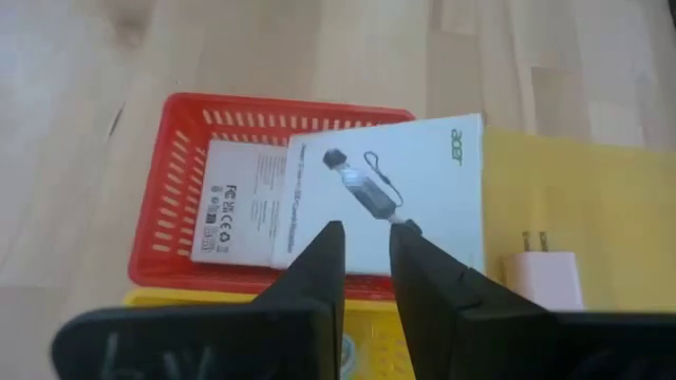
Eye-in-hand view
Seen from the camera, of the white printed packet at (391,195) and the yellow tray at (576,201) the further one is the yellow tray.
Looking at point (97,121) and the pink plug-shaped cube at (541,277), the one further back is point (97,121).
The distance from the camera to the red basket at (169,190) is 20.3 cm.
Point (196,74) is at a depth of 27.6 cm.
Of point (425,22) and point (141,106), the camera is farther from point (425,22).
